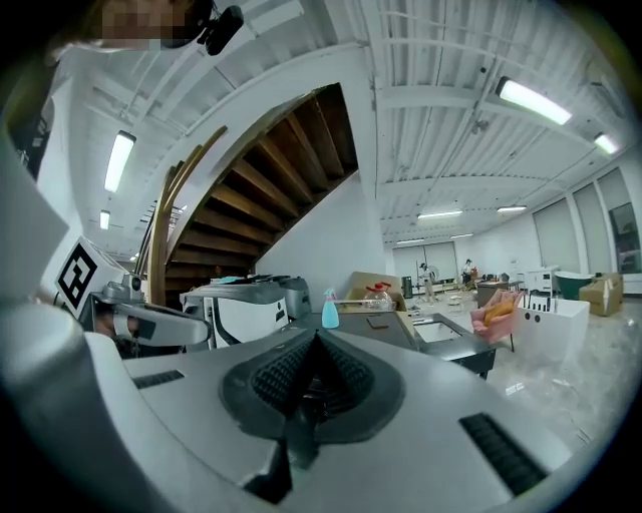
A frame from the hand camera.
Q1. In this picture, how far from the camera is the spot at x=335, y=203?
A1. 2.08m

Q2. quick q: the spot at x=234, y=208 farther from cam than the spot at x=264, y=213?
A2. No

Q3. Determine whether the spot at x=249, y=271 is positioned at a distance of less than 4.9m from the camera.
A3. Yes

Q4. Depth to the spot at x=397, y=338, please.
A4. 0.49m

